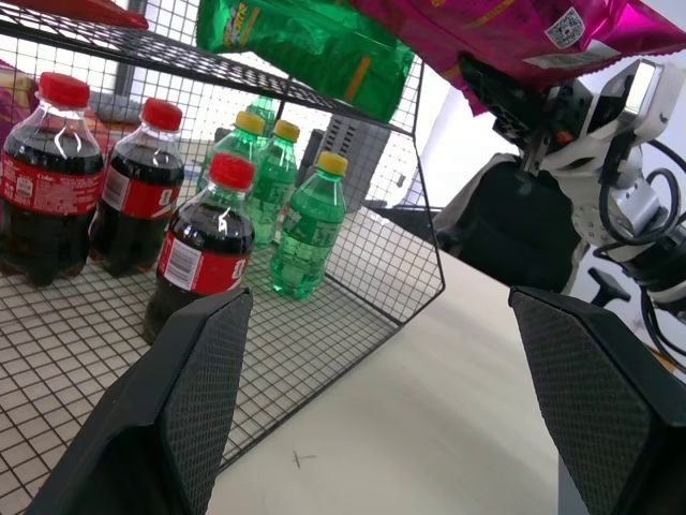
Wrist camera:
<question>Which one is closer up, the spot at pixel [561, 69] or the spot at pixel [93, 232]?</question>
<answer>The nearer one is the spot at pixel [561, 69].</answer>
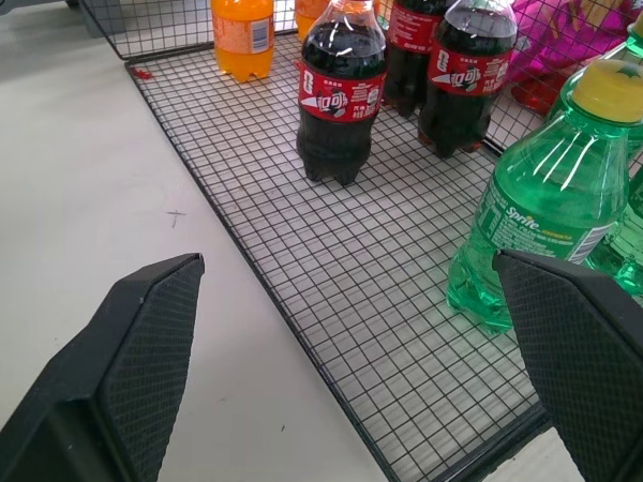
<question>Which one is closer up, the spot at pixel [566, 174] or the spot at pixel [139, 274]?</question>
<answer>The nearer one is the spot at pixel [139, 274].</answer>
